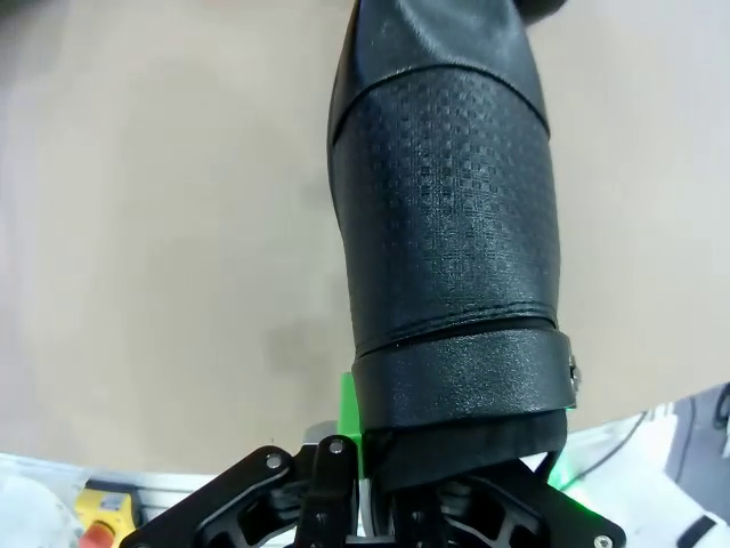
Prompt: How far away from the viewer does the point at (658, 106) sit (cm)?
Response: 26.0 cm

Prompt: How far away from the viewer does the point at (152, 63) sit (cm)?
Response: 22.1 cm

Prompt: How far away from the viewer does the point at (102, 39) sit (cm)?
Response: 21.2 cm

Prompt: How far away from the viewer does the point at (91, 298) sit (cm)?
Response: 24.3 cm

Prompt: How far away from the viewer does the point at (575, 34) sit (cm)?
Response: 24.4 cm

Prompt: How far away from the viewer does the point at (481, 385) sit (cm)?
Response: 8.2 cm

